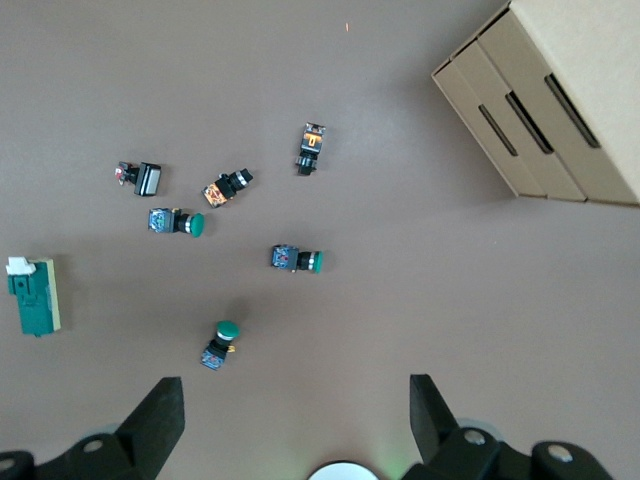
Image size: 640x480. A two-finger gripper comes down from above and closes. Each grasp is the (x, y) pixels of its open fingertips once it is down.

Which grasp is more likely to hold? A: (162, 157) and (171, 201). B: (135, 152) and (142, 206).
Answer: B

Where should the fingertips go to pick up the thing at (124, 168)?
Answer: [[137, 157], [141, 201]]

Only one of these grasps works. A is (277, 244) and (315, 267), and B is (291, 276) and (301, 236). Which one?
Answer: B

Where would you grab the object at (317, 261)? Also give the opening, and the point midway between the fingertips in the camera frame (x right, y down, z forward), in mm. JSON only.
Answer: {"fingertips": [[296, 273], [299, 239]], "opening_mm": 57, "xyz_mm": [-40, 25, 634]}

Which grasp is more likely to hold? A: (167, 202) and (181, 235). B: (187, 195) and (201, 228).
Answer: A

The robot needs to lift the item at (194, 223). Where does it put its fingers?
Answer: [[178, 236], [181, 203]]

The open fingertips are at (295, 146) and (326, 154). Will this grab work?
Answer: Yes

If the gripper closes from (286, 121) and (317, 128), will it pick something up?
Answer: No

